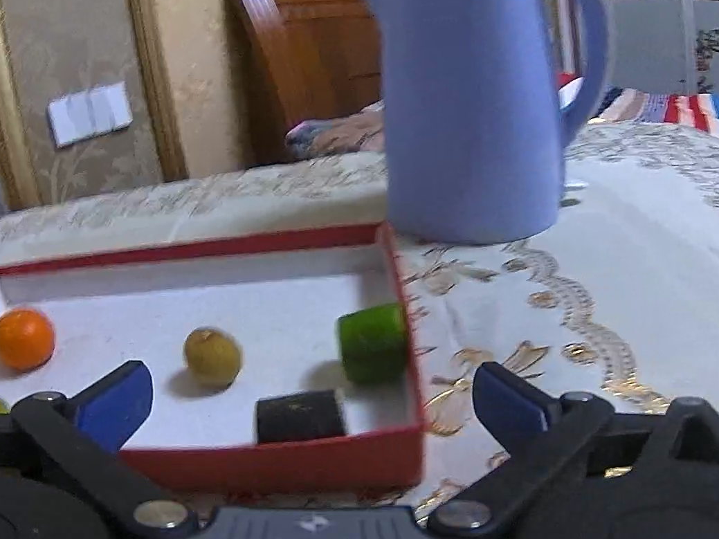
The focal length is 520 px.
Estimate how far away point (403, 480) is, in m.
0.18
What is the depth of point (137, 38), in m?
1.02
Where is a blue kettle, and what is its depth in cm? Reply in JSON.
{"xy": [478, 131], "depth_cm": 34.9}
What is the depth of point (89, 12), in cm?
93.1
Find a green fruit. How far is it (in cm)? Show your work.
Location: (213, 356)
Endpoints: (212, 328), (212, 387)
Span in pixels = 387 - 328 = 59 px
Real span ≈ 3.0 cm
Depth = focal length × real span / span in pixels = 520 × 3.0 / 59 = 26.4 cm
